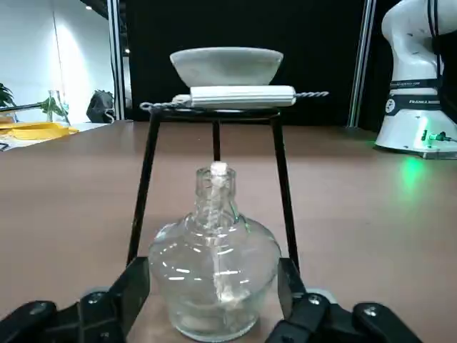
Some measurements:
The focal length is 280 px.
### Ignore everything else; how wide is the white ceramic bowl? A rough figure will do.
2 centimeters

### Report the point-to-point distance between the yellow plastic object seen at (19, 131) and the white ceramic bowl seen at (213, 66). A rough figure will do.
About 93 centimeters, straight-line.

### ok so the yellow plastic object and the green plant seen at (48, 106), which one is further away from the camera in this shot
Probably the green plant.

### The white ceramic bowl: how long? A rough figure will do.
Roughly 6 centimeters.

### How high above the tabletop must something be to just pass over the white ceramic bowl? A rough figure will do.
It reaches 16 centimeters.

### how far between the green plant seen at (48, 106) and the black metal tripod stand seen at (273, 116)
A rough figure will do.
About 115 centimeters apart.

